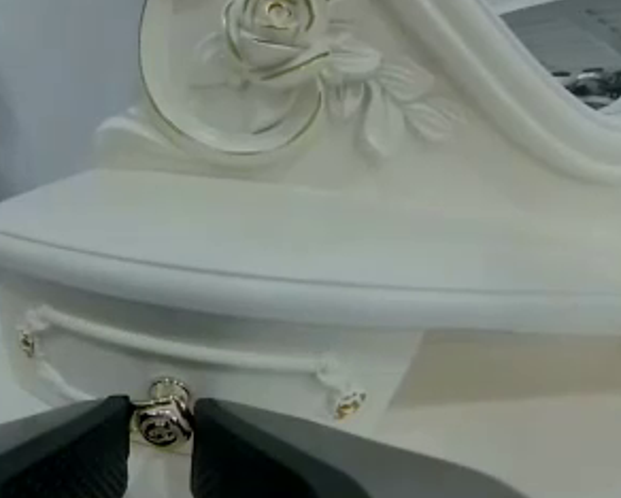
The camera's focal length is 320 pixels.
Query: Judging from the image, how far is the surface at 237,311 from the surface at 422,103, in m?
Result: Approximately 0.184 m.
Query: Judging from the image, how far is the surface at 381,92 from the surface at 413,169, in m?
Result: Approximately 0.052 m.
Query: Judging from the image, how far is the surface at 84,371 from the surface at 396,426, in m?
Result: Approximately 0.159 m.
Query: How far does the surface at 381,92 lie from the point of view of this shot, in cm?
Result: 19.9 cm or so.
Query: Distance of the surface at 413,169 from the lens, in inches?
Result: Roughly 8.6 in from the viewpoint.
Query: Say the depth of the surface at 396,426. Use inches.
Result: Estimated at 6.7 in.
